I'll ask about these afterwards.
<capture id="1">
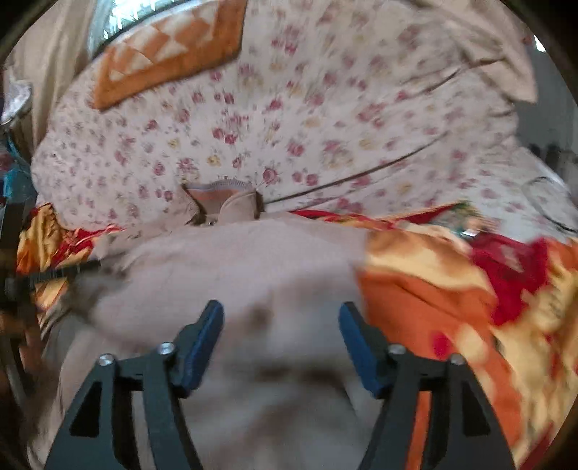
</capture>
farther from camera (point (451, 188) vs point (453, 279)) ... point (451, 188)
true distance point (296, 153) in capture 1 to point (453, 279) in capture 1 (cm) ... 28.4
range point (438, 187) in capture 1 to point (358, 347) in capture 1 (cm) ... 36.7
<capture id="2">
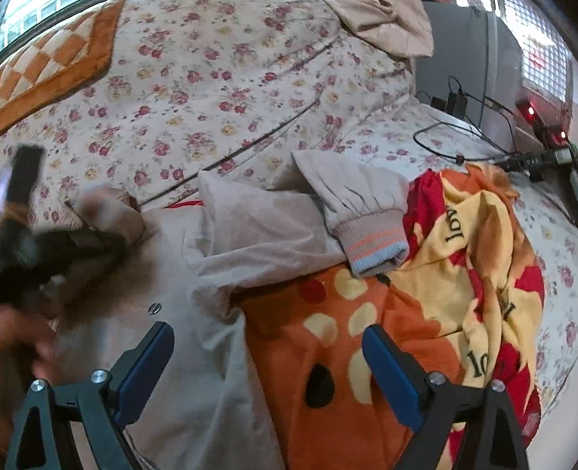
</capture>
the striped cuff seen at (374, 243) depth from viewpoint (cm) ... 21.2
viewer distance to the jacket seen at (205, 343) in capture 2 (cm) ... 15.2
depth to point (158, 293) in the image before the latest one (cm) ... 19.0
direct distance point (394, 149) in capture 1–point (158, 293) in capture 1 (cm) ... 38.8
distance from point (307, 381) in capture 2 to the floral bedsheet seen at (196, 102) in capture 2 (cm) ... 45.1
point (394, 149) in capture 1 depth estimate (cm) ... 30.6
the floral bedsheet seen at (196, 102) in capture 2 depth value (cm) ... 37.9
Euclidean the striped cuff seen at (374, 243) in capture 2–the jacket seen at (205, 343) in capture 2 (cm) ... 16.2
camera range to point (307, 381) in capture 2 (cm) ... 13.2
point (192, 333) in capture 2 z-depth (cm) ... 16.6
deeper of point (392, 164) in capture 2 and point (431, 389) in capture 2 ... point (392, 164) in capture 2
